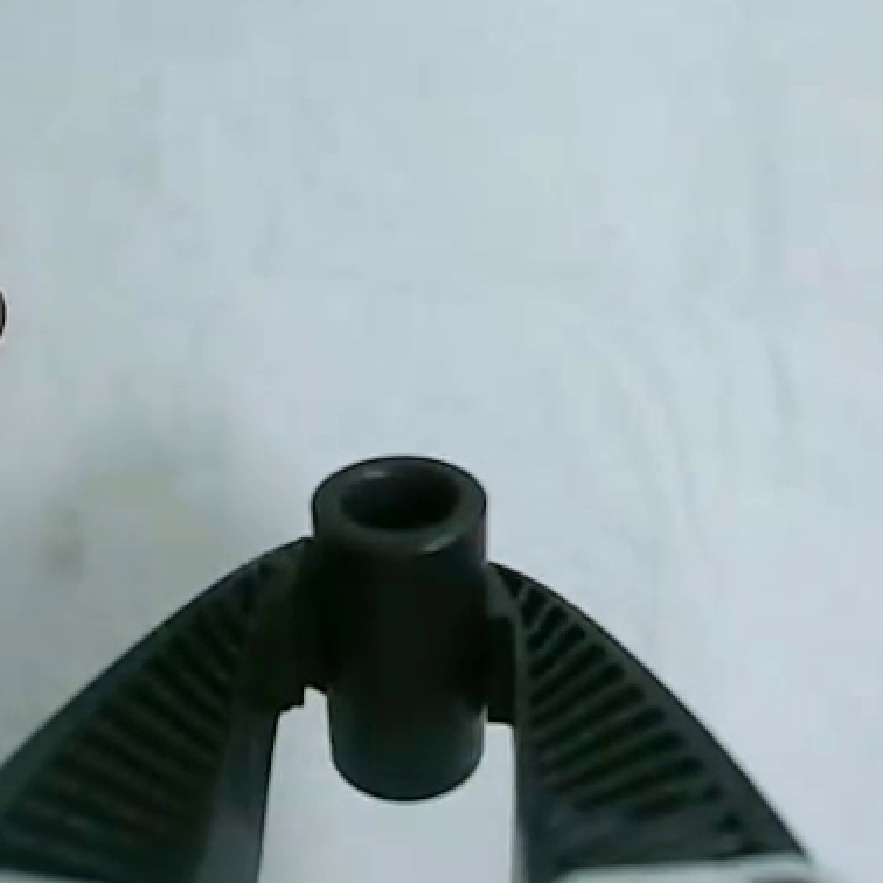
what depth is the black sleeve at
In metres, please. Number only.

0.118

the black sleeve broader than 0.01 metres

yep

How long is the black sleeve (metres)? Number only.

0.042

